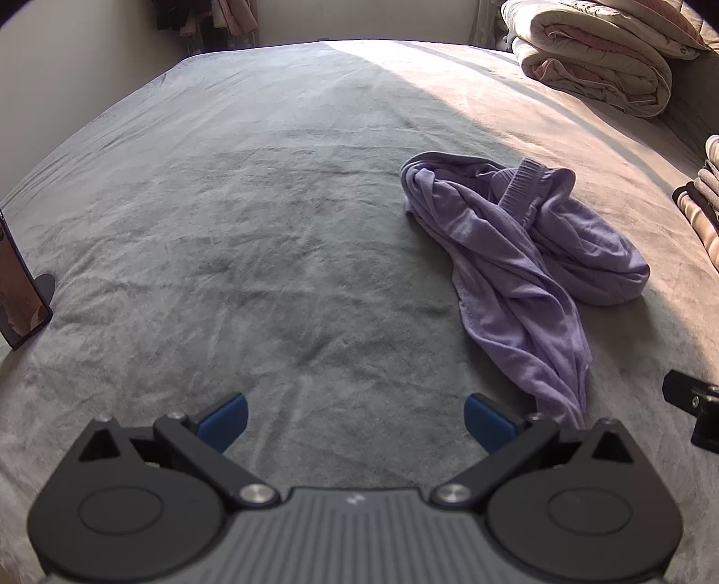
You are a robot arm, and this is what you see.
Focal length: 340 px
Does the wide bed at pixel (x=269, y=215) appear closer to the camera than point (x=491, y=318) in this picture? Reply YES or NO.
NO
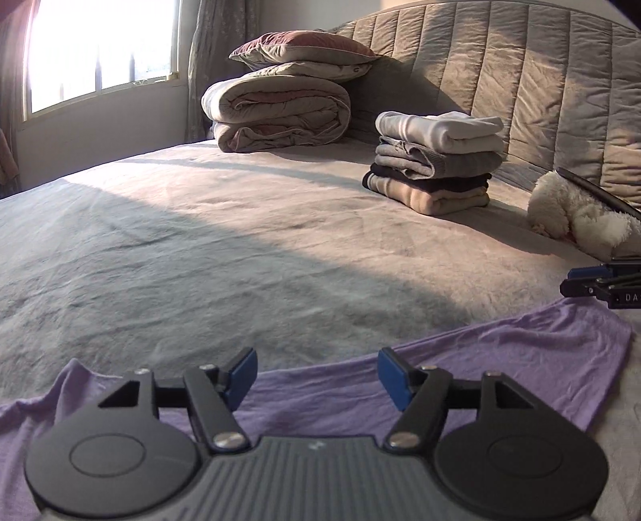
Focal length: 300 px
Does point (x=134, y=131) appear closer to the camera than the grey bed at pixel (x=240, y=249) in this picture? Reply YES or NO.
NO
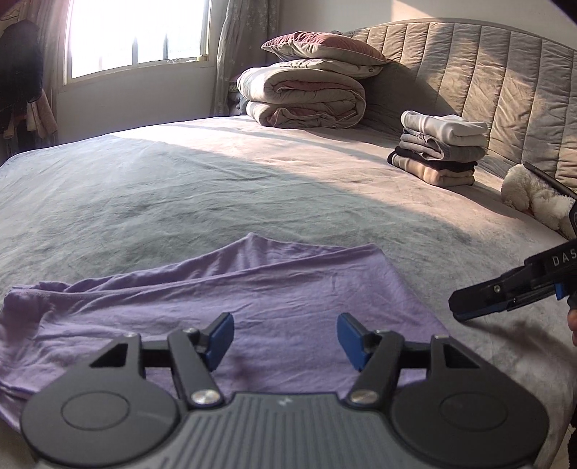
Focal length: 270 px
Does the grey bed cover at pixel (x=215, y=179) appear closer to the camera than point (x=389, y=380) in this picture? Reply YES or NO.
NO
